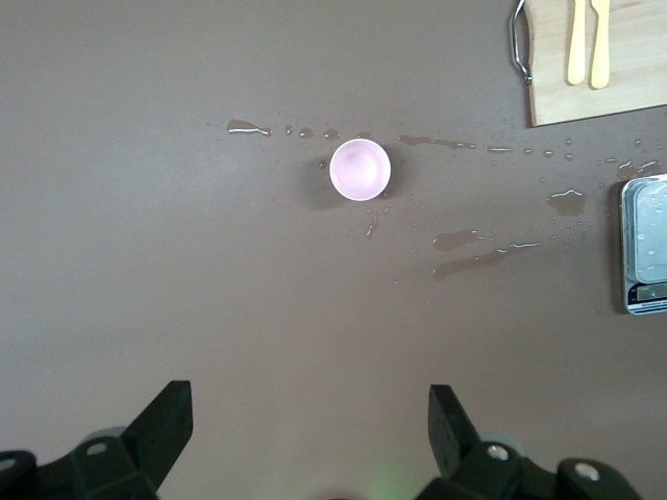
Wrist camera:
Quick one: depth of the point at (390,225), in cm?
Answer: 60.5
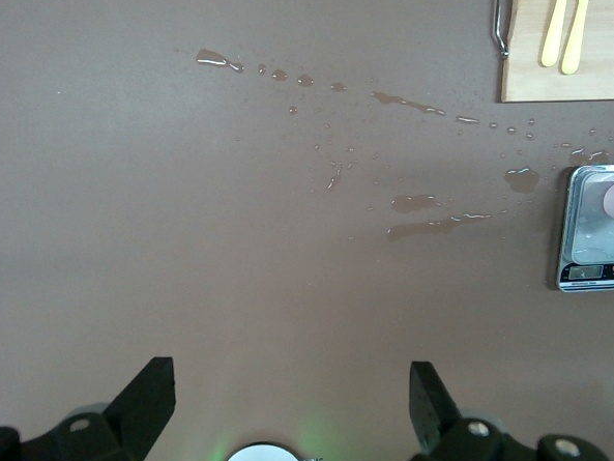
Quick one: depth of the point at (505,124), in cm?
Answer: 58.4
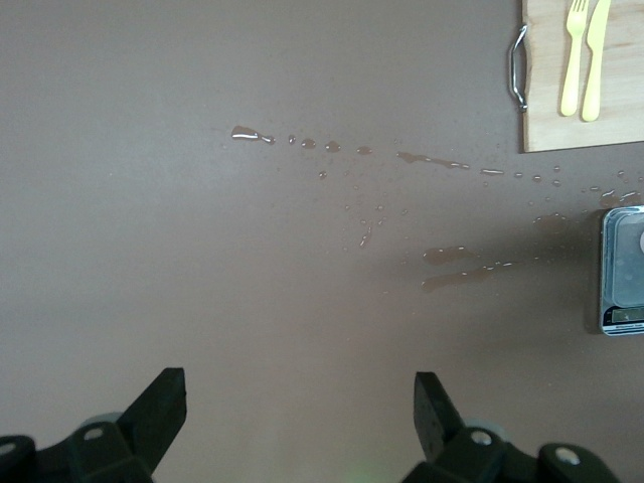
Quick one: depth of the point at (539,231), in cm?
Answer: 60.3
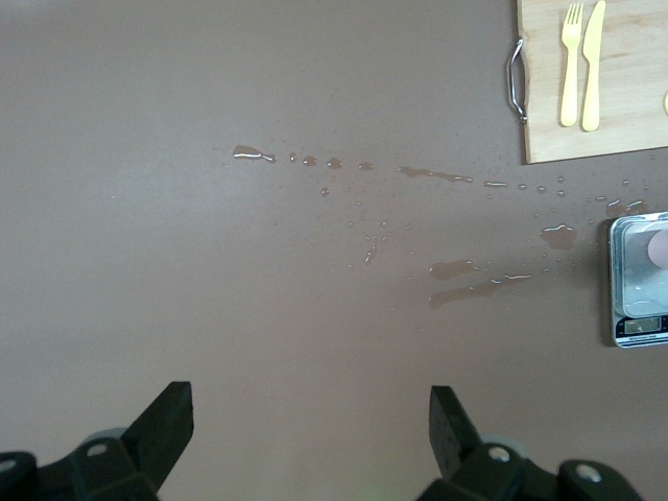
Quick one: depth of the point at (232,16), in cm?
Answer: 57.0
